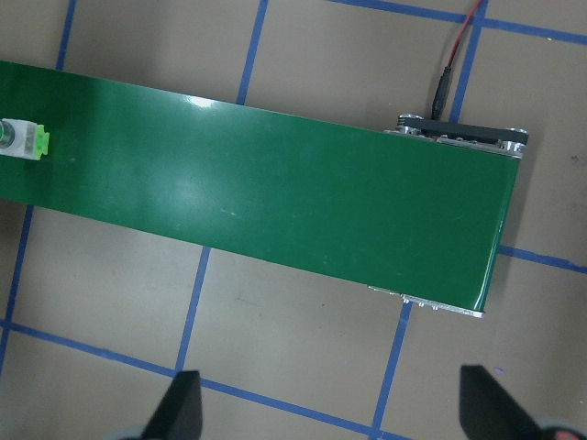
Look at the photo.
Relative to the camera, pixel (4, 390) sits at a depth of 54.9 cm.
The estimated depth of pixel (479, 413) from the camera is 13.0 cm.
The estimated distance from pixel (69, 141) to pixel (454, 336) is 47.0 cm.
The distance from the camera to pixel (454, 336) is 47.5 cm.
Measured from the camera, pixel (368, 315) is 48.6 cm away.
